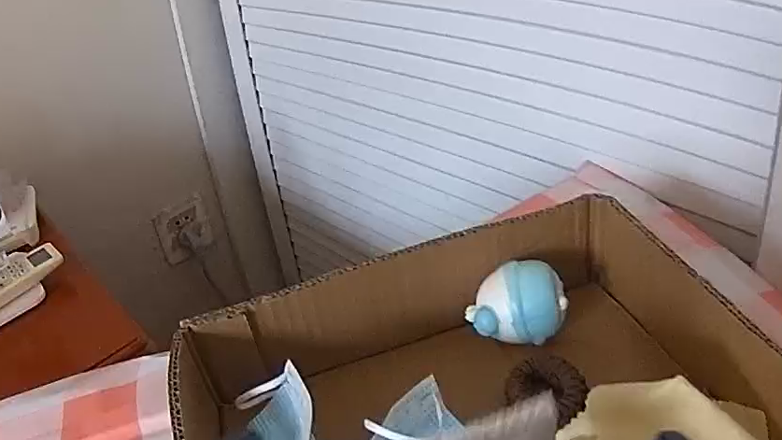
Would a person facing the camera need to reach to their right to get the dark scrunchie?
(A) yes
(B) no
B
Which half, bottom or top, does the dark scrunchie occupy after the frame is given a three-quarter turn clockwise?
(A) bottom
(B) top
B
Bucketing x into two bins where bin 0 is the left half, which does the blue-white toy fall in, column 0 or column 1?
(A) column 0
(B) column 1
B
